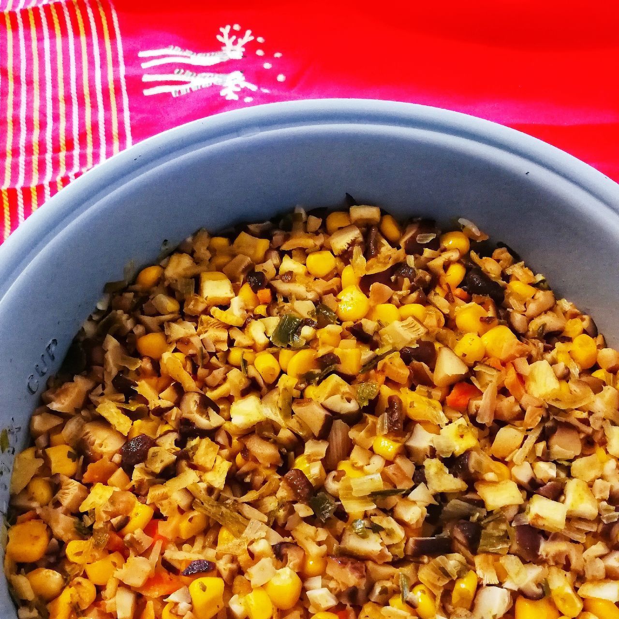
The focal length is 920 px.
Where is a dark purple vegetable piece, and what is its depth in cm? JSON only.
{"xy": [428, 546], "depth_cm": 22.3}
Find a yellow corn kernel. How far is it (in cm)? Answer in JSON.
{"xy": [28, 541], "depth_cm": 22.5}
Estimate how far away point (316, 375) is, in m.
0.240
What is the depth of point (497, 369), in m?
0.245
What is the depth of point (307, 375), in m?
0.241
